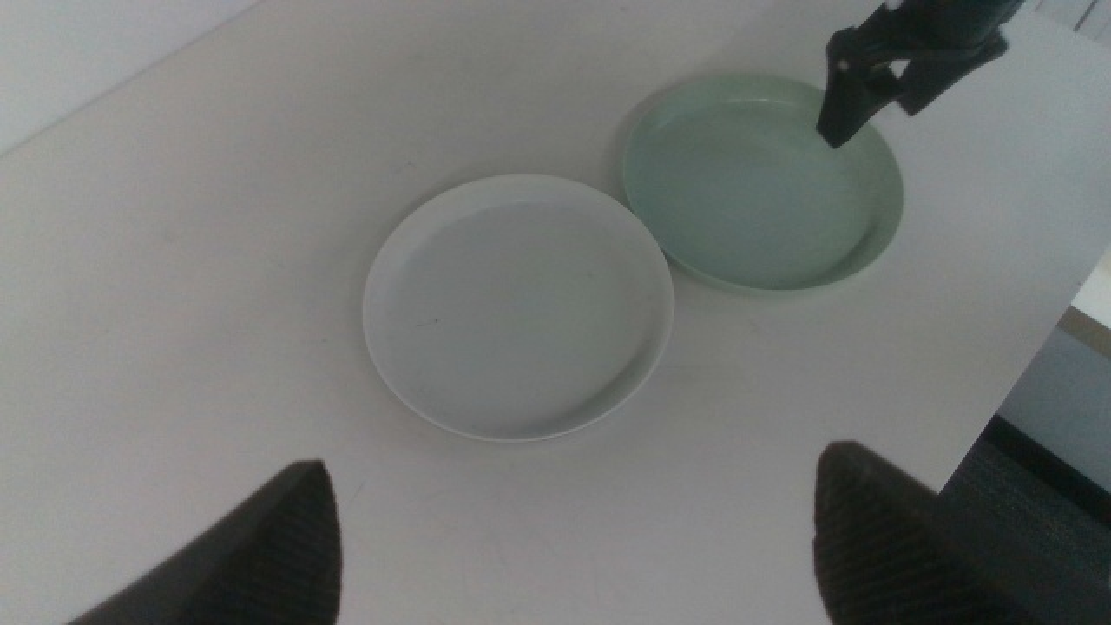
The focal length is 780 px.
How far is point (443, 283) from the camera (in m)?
0.50
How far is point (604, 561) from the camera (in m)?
0.42
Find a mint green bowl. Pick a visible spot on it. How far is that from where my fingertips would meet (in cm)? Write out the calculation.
Where the fingertips would meet: at (588, 505), depth ~ 11.9 cm
Mint green bowl: at (769, 209), depth ~ 55.2 cm
Forward = object depth - fingertip depth = 55.2 - 11.9 = 43.3 cm
Right of the fingertips ~ 14.1 cm
Down from the fingertips ~ -10.4 cm
Straight-line distance = sqrt(forward**2 + right**2 + down**2) = sqrt(43.3**2 + 14.1**2 + (-10.4)**2) = 46.7 cm
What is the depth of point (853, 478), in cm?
10.4
